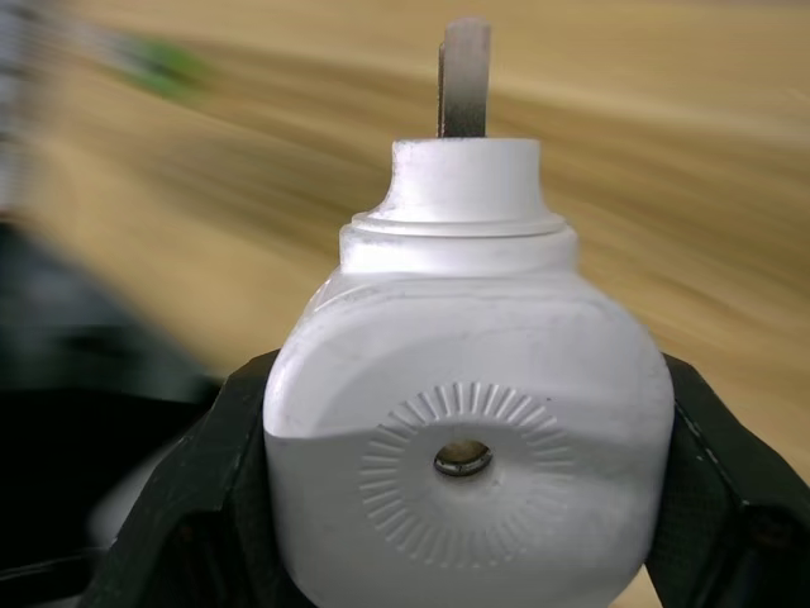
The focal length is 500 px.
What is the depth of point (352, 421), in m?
0.063
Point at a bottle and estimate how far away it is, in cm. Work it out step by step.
Position in the image: (468, 405)
Edge pixels: (271, 372), (667, 372)
Span in pixels = 667 − 271 = 396 px
True span ≈ 5.5 cm
Distance = focal length × true span ÷ span in pixels = 500 × 5.5 ÷ 396 = 6.9 cm
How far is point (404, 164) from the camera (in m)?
0.070
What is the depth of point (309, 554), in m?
0.068
